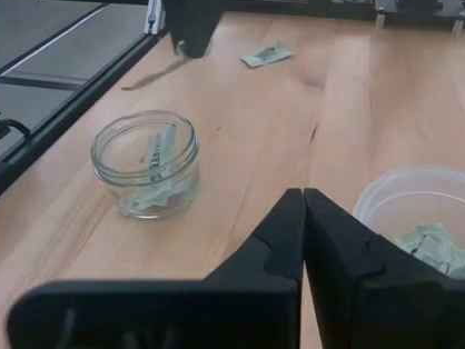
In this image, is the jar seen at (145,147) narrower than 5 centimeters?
No.
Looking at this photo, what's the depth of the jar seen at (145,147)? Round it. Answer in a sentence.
From where the picture was taken, the jar seen at (145,147) is about 27 centimeters away.
